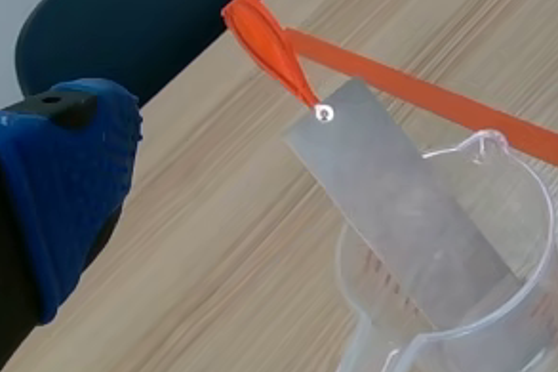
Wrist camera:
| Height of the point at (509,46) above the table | 0.0 centimeters. |
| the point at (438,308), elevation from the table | 4.7 centimeters. |
